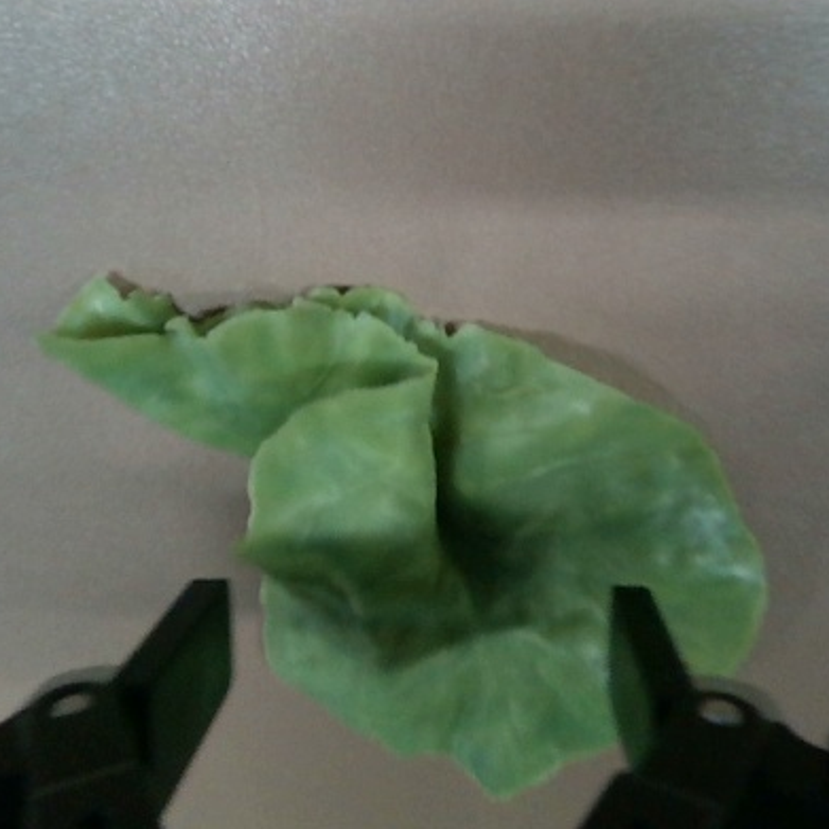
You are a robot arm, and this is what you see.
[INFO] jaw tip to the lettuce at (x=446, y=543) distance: 22 mm.
